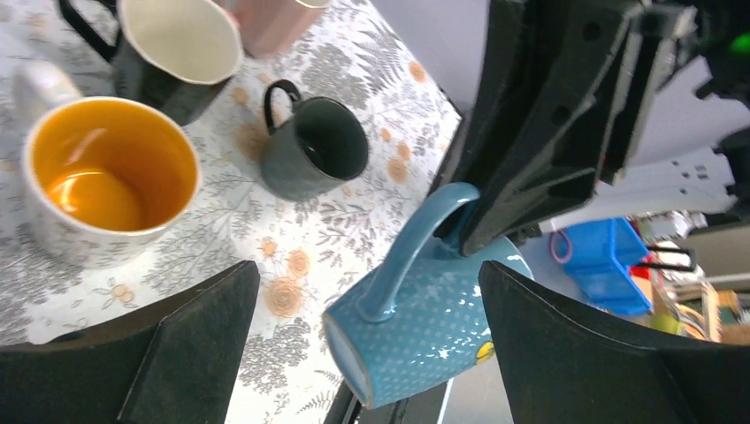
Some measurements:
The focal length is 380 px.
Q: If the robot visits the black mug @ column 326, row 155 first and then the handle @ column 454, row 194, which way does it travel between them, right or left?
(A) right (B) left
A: A
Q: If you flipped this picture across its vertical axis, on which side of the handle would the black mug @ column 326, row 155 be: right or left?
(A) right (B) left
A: A
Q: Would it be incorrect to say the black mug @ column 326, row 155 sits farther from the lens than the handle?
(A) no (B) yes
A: A
